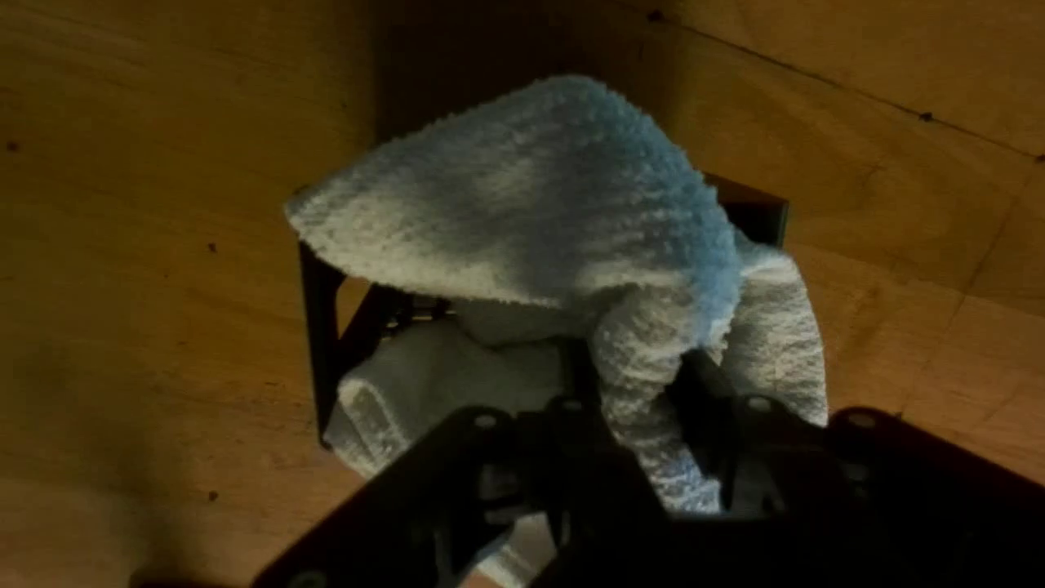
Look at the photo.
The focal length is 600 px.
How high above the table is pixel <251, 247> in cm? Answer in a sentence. It's 0.0 centimeters up.
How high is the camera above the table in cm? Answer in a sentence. The camera is at 28.8 centimeters.
